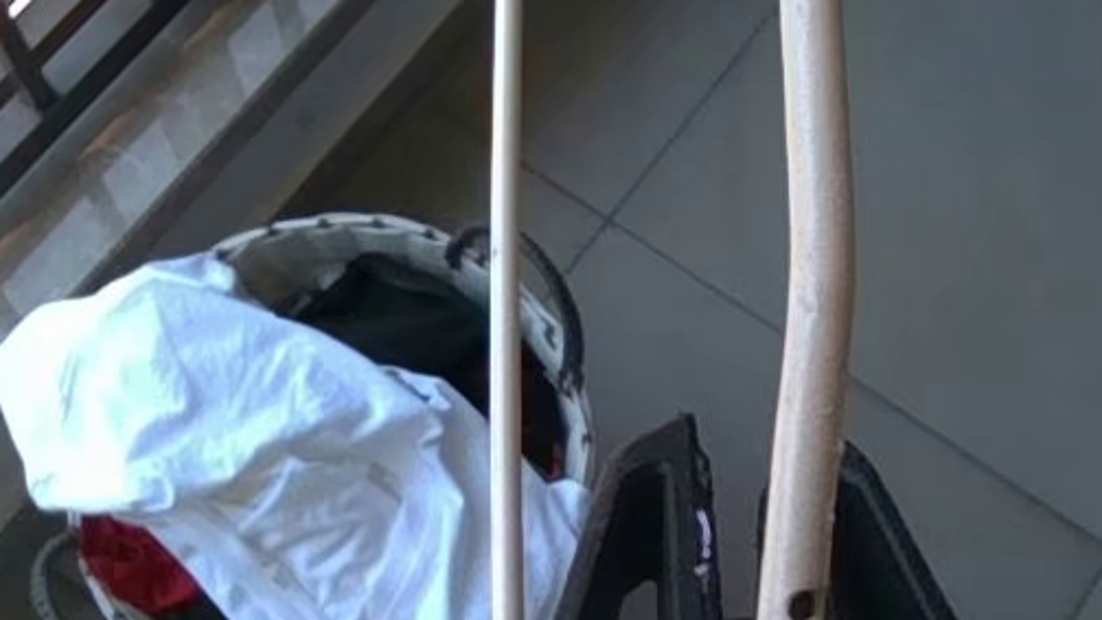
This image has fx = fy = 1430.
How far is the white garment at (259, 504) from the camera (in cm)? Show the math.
Actual size ~ 19.2 cm
Endpoints: (201, 586), (364, 357)
Size in the image = sqrt((364 - 201)**2 + (586 - 357)**2) = 281 px
Distance = focal length * actual size / size in the image = 1430 * 19.2 / 281 = 97.7 cm
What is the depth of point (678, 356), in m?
1.41
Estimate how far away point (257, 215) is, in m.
1.30
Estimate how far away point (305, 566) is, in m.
0.95
